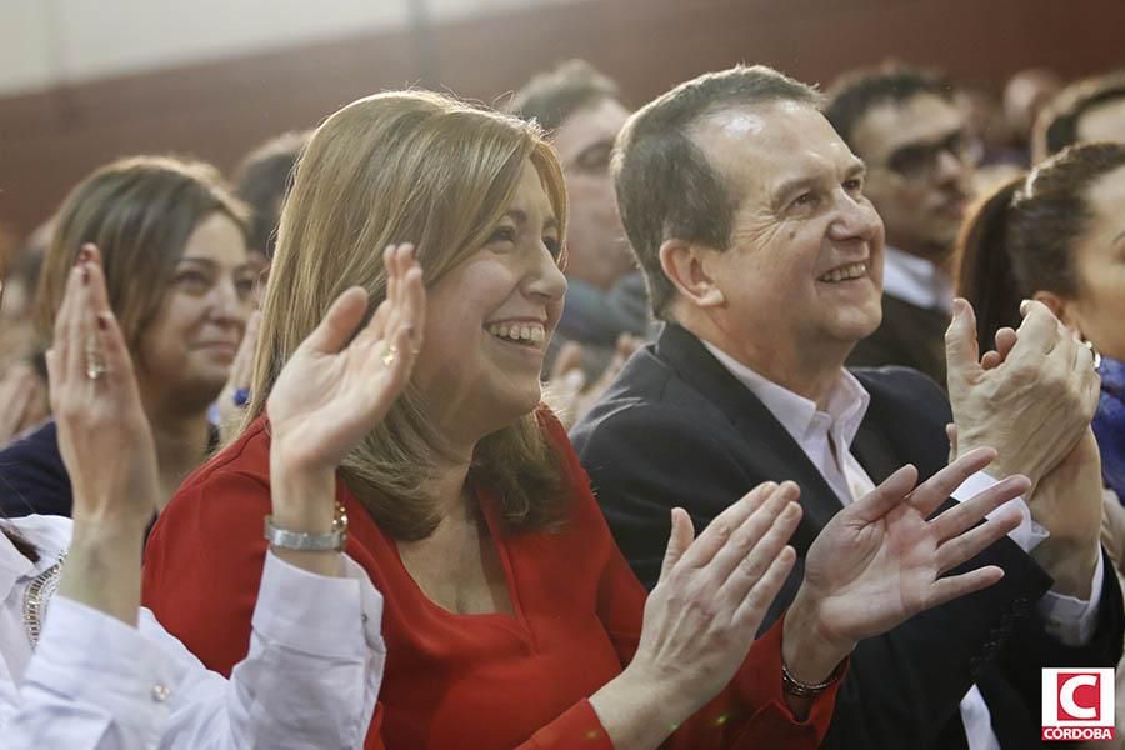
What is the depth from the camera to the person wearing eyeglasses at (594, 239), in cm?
348.4
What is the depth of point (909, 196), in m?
3.23
